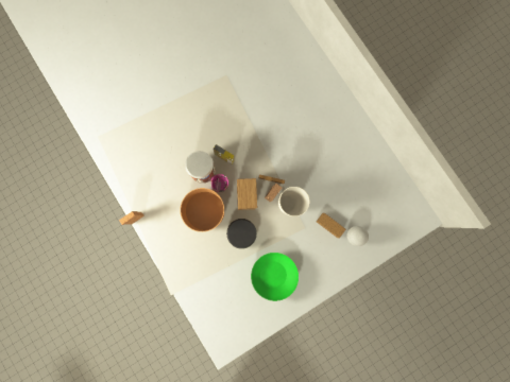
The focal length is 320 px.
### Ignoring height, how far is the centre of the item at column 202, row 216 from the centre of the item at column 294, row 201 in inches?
9

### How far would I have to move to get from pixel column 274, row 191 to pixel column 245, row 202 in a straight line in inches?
4

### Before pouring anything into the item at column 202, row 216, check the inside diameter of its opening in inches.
4

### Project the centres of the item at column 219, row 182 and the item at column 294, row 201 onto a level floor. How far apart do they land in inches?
8

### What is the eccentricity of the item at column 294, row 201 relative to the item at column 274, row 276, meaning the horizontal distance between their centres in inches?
8

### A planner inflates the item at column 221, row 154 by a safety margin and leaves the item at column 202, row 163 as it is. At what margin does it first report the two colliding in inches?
1

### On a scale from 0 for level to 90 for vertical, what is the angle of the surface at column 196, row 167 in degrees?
0

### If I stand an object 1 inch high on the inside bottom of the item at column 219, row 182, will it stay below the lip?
Yes.

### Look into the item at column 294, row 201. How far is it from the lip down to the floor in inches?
5

